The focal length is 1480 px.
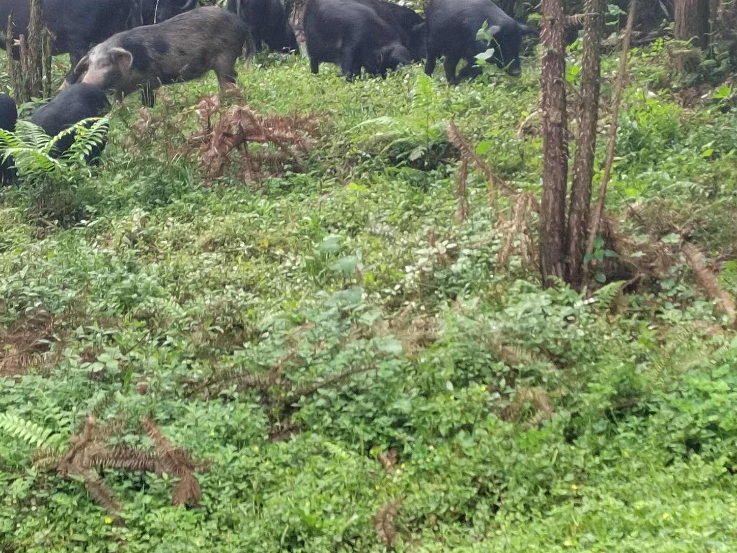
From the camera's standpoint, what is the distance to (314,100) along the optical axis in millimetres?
14824

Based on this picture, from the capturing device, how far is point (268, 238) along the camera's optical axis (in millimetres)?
11124

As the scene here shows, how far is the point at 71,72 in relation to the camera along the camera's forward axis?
1535cm

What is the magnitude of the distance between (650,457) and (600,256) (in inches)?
100.0

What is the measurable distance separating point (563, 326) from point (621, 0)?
31.5 ft

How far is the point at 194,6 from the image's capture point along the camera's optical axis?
17977 millimetres

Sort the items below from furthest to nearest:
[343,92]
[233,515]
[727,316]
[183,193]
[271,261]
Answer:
[343,92], [183,193], [271,261], [727,316], [233,515]

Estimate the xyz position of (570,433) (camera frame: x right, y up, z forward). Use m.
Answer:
(1.04, -0.81, 7.59)

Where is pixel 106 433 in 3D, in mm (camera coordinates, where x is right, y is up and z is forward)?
(-1325, -798, 7502)

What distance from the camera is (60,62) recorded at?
17680 millimetres

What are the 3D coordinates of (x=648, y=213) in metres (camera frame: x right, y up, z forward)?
(1.95, 0.44, 10.33)

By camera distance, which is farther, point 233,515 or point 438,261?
point 438,261

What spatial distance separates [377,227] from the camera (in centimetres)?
1102

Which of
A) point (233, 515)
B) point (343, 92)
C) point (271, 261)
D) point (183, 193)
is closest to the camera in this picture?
point (233, 515)

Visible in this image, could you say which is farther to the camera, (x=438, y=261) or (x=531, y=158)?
(x=531, y=158)

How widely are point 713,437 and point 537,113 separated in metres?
6.10

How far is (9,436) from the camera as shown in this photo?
7.55m

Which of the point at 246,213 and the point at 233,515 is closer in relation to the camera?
the point at 233,515

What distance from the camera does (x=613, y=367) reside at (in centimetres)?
786

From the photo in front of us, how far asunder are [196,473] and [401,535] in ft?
3.78

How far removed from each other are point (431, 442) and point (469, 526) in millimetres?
770

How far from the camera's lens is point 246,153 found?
1288cm

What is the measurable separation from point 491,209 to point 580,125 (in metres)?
1.31
